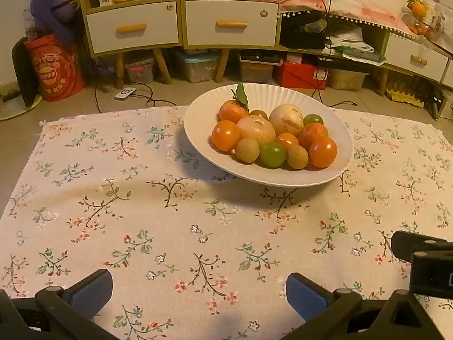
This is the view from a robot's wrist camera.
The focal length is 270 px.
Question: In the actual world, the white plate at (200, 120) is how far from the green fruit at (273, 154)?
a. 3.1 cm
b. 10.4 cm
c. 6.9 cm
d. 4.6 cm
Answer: b. 10.4 cm

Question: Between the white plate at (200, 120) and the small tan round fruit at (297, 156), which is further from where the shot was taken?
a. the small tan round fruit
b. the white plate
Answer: b. the white plate

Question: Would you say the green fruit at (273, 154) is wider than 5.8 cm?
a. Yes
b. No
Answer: b. No

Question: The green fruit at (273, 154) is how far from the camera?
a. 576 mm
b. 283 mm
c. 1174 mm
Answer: b. 283 mm

